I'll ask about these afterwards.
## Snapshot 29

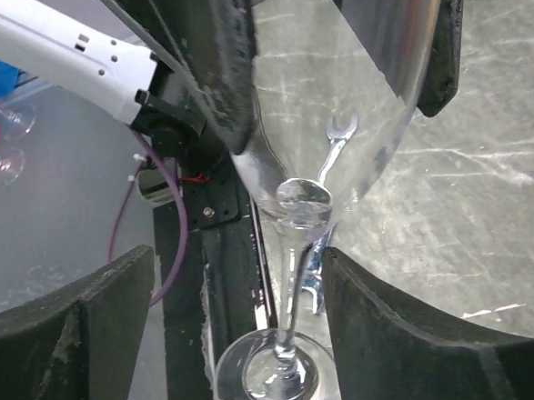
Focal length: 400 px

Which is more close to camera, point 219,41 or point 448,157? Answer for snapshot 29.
The closer one is point 219,41.
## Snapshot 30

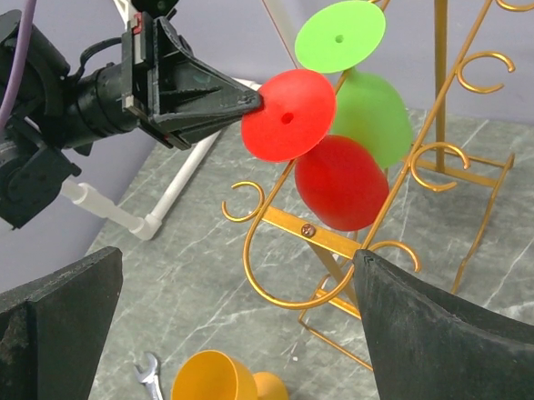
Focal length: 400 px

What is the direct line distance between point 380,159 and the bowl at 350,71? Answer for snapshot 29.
Approximately 0.026m.
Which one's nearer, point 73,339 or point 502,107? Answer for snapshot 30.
Point 73,339 is nearer the lens.
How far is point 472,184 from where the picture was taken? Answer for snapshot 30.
Its depth is about 0.579m.
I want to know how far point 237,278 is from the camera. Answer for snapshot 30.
Looks like 0.655m.
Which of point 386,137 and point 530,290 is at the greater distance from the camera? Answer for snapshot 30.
Point 530,290 is farther.
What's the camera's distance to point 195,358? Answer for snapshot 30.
Point 195,358 sits about 0.440m away.
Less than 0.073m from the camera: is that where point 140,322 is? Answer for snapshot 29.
No.
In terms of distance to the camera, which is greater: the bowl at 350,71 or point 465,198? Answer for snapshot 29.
I think point 465,198.
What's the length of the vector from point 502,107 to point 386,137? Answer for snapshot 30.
roughly 0.307m
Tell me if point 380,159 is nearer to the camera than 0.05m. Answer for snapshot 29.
No.
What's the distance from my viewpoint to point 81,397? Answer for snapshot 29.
Around 0.086m.
